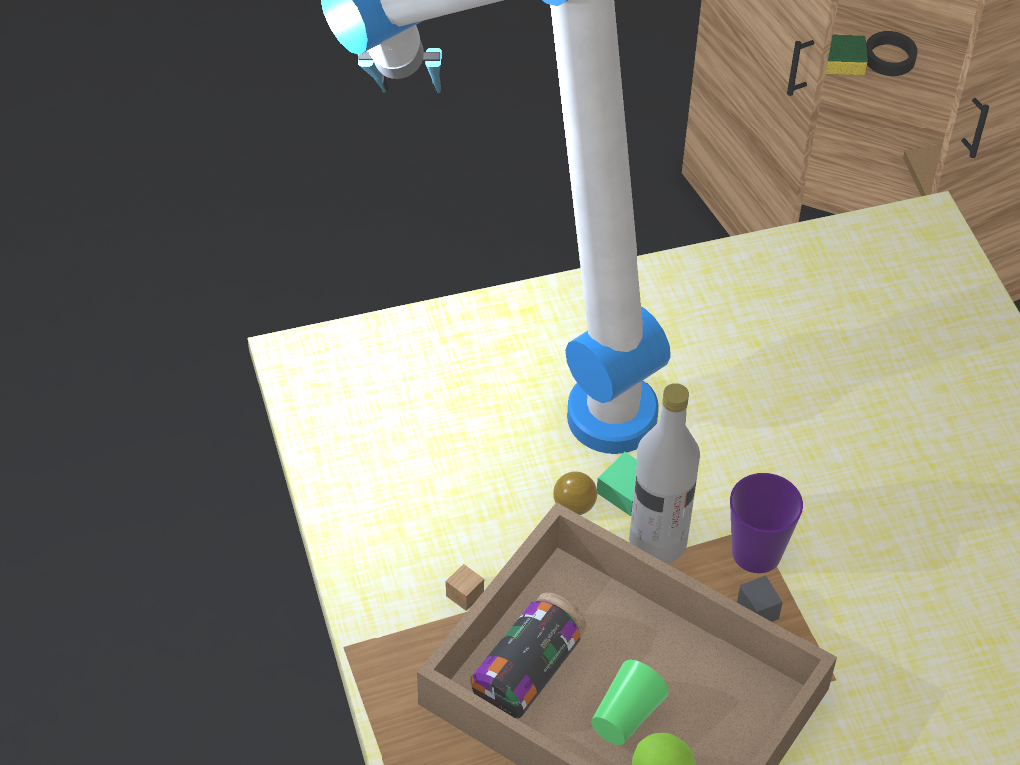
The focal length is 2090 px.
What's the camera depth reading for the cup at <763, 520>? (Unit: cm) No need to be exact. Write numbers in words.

Two hundred sixty-eight centimetres

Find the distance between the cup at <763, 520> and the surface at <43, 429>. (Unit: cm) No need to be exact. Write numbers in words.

One hundred fifty-six centimetres

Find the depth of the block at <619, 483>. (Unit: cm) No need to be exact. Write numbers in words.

Two hundred seventy centimetres

